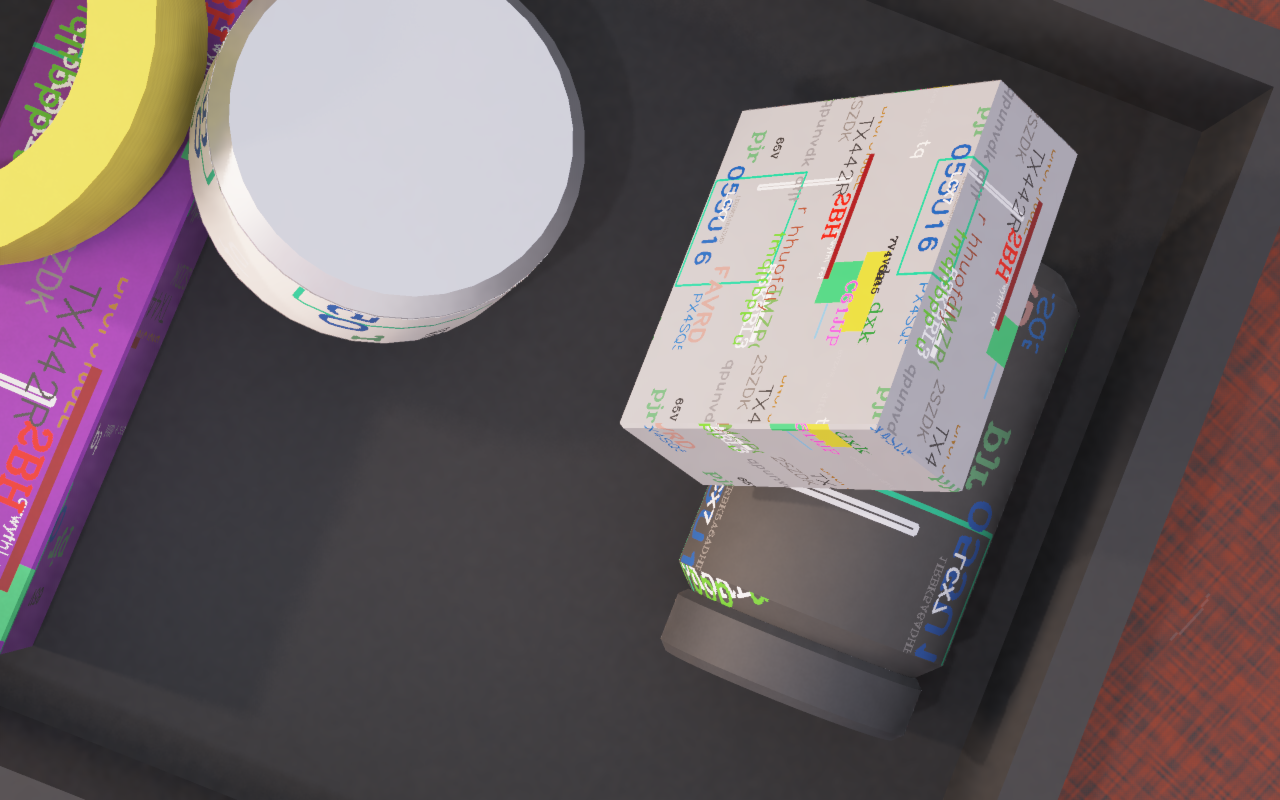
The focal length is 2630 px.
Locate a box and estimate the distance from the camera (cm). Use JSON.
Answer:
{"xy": [853, 291], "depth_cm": 52.8}

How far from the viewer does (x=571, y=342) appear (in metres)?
0.637

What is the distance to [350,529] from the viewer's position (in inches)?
25.02

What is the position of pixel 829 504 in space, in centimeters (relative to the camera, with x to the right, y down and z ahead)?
(4.1, 2.3, 57.2)

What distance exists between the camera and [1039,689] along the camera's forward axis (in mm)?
563

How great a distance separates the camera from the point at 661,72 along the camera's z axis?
63.9cm

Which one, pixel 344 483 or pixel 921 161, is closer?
pixel 921 161

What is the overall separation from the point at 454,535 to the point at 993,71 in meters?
0.173

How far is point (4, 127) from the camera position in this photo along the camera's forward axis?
604 mm

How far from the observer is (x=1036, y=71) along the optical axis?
64.0 cm

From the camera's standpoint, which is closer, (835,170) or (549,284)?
(835,170)

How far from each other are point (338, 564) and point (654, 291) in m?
0.101

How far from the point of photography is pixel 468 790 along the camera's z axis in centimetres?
63.3

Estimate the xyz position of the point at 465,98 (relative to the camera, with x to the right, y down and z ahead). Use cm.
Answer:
(-3.9, -6.7, 58.0)

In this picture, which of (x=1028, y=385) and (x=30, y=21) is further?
(x=30, y=21)

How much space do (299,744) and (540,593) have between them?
0.068m

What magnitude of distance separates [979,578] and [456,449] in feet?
0.427

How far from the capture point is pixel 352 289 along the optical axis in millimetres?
565
